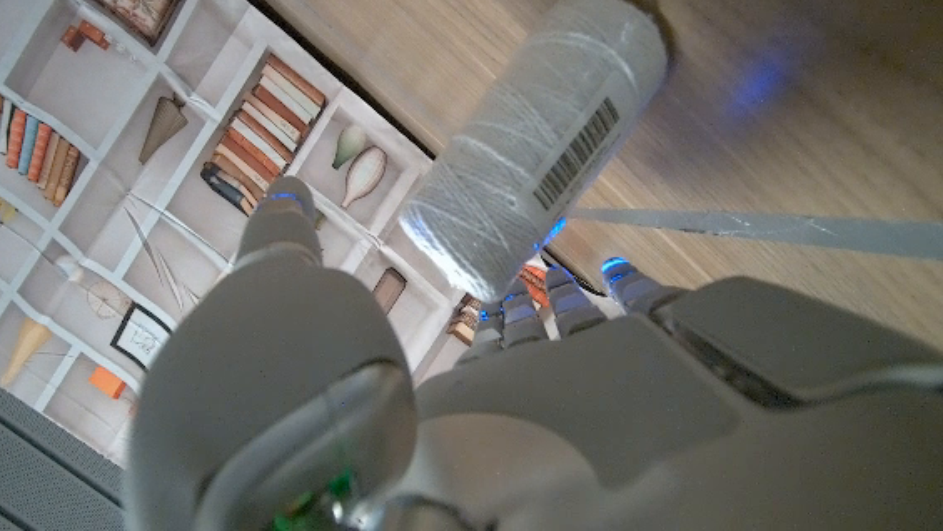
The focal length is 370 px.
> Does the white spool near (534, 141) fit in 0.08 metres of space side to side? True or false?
True.
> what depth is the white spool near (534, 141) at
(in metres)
0.120 metres.
